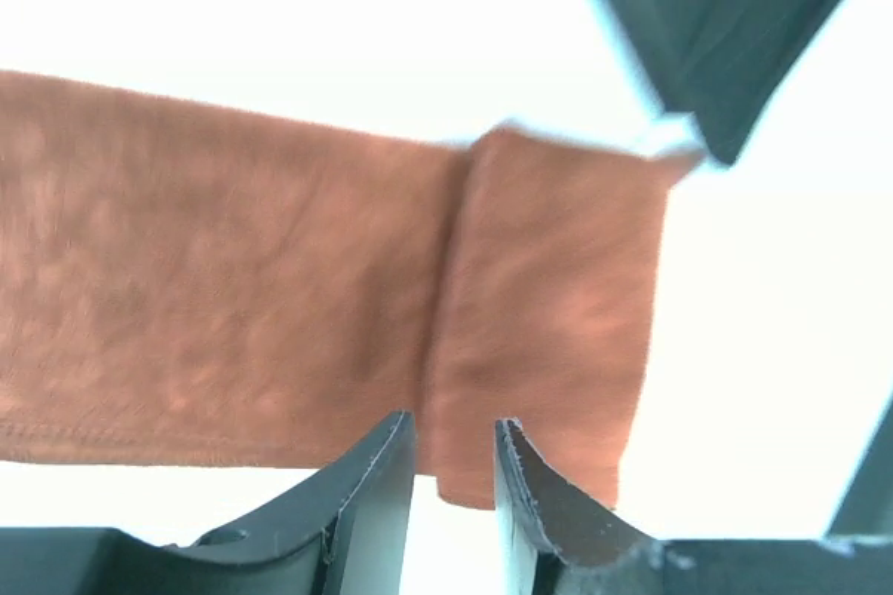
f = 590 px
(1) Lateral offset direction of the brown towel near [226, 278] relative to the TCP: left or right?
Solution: Left
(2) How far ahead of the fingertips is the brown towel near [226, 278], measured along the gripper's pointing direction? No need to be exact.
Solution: Approximately 10 cm
